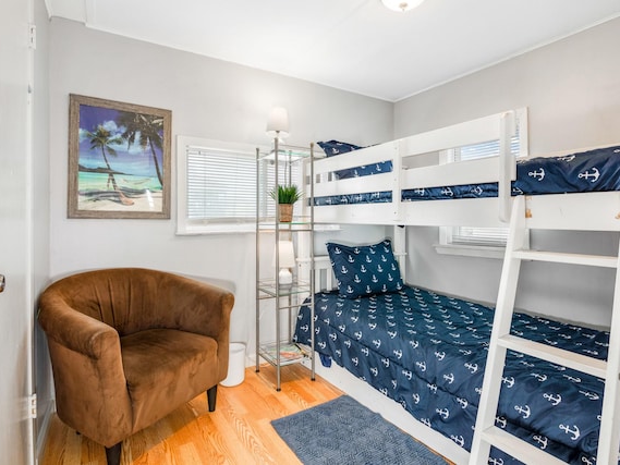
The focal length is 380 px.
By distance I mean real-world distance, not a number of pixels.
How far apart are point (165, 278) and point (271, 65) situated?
1835 mm

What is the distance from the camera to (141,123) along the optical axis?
102 inches

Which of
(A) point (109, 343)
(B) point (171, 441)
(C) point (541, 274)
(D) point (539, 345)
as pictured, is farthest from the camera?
(C) point (541, 274)

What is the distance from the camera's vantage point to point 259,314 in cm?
306

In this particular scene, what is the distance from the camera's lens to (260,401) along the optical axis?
2.47 meters

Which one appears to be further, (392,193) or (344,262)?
(344,262)

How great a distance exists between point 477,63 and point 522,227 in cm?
188

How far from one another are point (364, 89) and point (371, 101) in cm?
21

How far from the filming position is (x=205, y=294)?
233 cm

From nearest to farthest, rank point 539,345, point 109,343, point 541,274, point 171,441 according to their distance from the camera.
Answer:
point 539,345, point 109,343, point 171,441, point 541,274

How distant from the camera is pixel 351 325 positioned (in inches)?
98.8

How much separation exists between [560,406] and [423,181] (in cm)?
124

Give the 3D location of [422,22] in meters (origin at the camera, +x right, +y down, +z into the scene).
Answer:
(0.70, -1.31, 2.31)

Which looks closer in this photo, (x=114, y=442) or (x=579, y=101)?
(x=114, y=442)

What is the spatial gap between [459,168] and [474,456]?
130cm

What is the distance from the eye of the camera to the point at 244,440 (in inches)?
80.2

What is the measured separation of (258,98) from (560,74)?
2.18m

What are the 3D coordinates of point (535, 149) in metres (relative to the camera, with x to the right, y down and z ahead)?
(1.62, -0.60, 2.64)

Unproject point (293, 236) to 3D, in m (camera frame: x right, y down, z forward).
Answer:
(-0.14, 0.04, 3.20)

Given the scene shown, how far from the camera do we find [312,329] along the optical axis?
2.78m

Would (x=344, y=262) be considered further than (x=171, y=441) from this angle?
Yes

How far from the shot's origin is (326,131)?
341cm

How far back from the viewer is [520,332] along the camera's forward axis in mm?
2147
